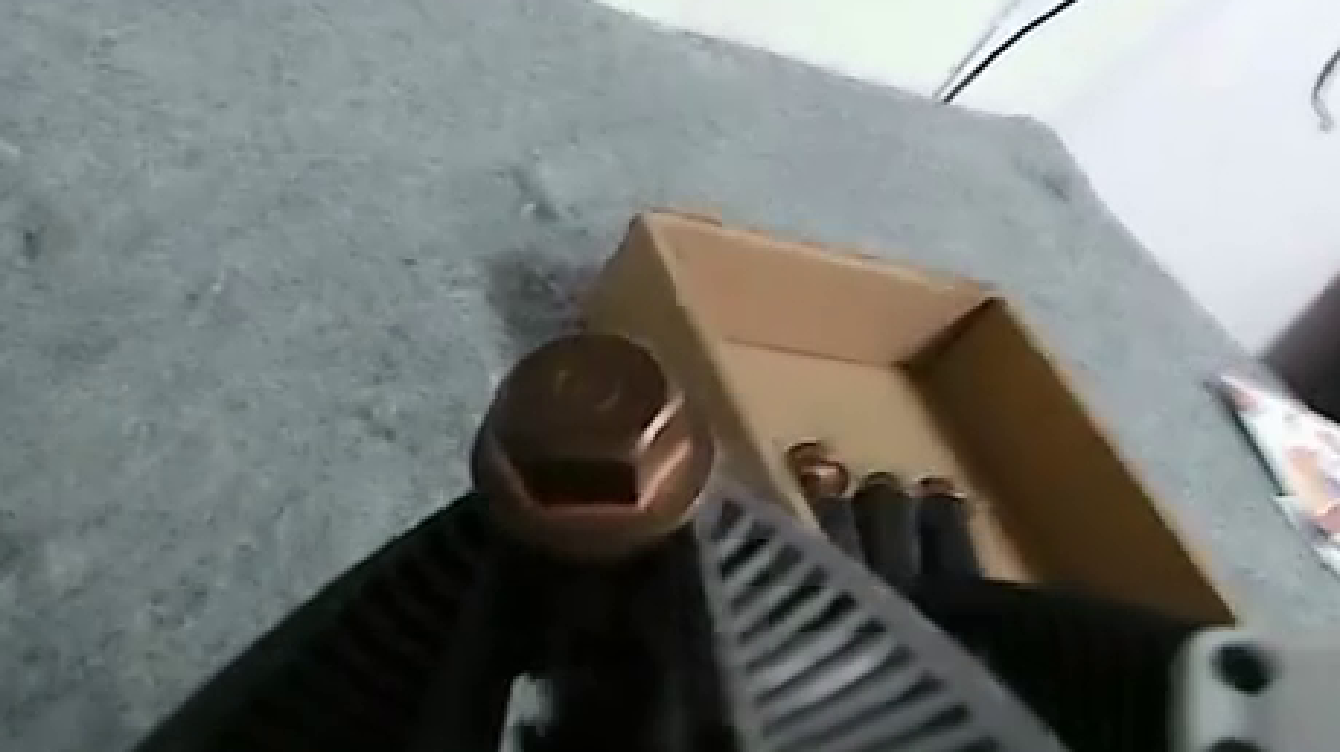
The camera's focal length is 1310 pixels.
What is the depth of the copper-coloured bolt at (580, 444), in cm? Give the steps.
Real size ≈ 2.0 cm
Endpoints: (521, 362), (652, 544)
Size in pixels = √((652 - 521)² + (544 - 362)²) = 224 px
Distance from the camera = focal length · real size / size in pixels = 1310 · 2.0 / 224 = 11.7 cm
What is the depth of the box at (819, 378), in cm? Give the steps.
Real size ≈ 18.9 cm
Endpoints: (585, 308), (1132, 473)
Size in pixels = √((1132 - 585)² + (473 - 308)²) = 571 px
Distance from the camera = focal length · real size / size in pixels = 1310 · 18.9 / 571 = 43.4 cm
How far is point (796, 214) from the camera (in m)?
0.570
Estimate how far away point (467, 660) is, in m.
0.100
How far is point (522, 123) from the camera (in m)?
0.508
